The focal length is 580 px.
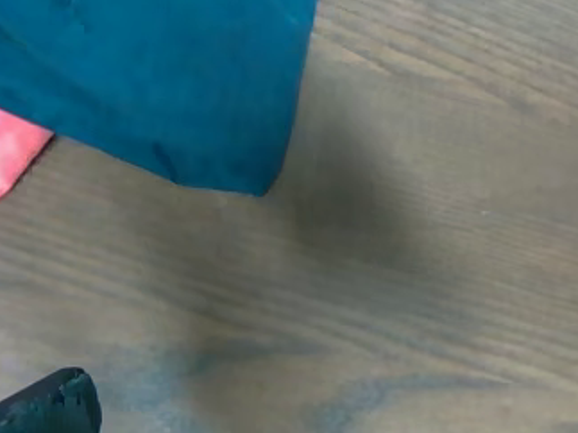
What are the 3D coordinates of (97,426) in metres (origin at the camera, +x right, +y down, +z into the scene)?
(-0.031, 0.035, 0.104)

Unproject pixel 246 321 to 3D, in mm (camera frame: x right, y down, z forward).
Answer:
(-20, 53, 306)

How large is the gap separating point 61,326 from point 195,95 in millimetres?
128

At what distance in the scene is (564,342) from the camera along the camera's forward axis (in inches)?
12.53

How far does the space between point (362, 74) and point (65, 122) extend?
7.01 inches

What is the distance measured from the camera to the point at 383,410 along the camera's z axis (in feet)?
0.97

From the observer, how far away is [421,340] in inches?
12.23

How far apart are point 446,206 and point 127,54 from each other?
193mm

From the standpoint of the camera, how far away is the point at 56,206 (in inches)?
12.48

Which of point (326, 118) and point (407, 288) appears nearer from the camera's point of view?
point (407, 288)

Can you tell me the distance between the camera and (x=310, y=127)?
351 mm

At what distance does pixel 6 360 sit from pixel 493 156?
0.29 metres

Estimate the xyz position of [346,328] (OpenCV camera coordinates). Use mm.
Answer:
(31, 59, 309)

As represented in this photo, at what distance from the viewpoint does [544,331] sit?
1.050 ft

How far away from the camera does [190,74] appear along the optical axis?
0.966 ft

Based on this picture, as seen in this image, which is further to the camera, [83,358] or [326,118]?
[326,118]

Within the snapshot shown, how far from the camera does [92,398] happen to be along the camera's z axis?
0.10 m

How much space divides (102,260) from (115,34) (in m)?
0.11

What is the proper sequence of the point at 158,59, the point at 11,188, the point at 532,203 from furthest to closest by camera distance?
the point at 532,203
the point at 11,188
the point at 158,59

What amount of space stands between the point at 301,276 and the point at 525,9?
0.27 m

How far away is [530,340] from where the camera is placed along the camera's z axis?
317 mm

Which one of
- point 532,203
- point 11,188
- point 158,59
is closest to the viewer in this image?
point 158,59

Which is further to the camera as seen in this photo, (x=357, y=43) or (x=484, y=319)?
(x=357, y=43)
